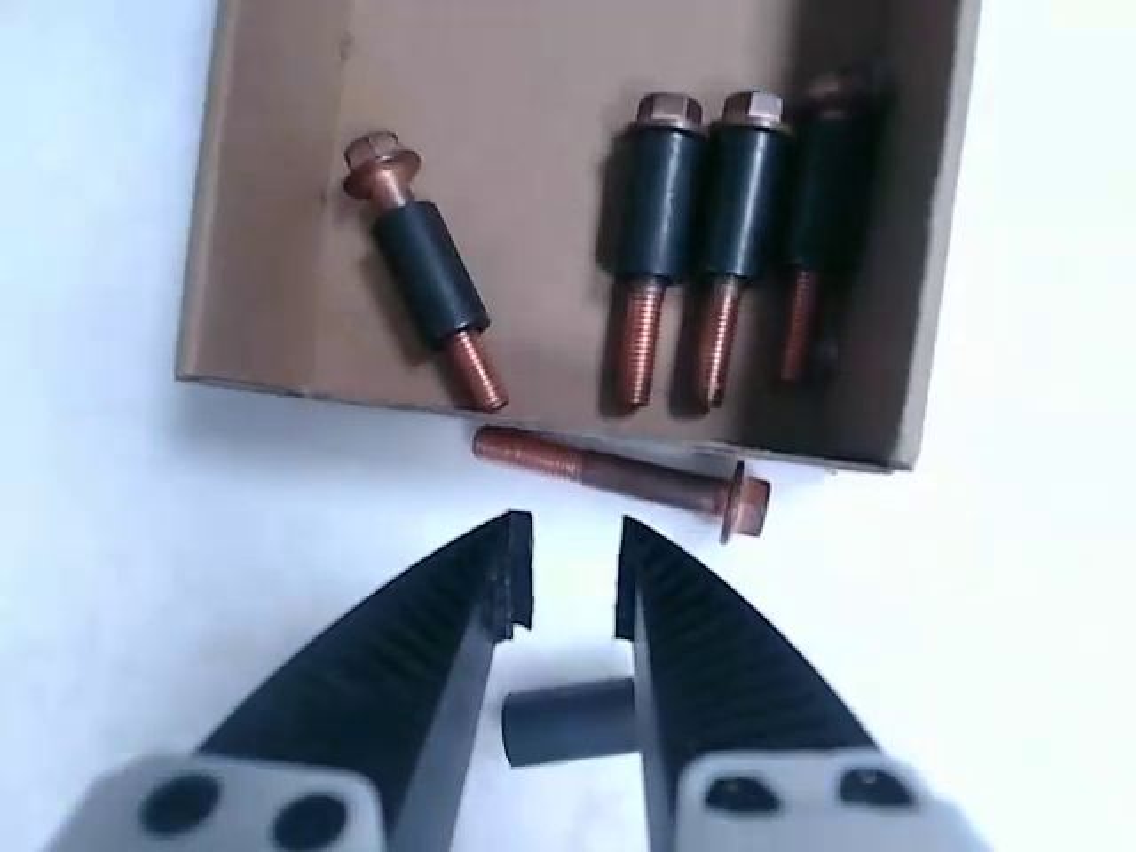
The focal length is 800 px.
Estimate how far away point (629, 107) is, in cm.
20.2
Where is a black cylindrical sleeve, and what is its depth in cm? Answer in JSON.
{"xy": [412, 235], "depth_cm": 19.0}
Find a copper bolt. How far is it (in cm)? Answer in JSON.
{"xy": [806, 283], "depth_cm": 18.6}
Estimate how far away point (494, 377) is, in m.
0.199
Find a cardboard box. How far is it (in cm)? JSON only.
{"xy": [510, 93], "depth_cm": 20.5}
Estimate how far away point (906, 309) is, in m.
0.148
